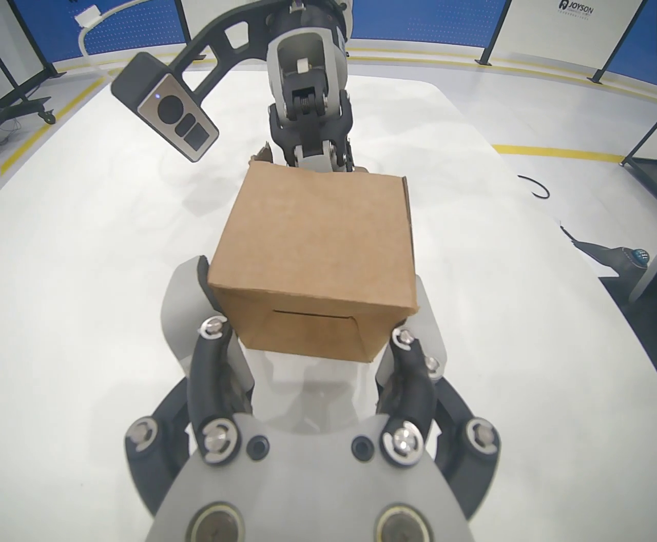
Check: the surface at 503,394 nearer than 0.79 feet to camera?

yes

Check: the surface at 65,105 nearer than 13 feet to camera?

yes

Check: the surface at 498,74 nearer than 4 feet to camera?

no

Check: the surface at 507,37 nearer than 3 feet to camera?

no

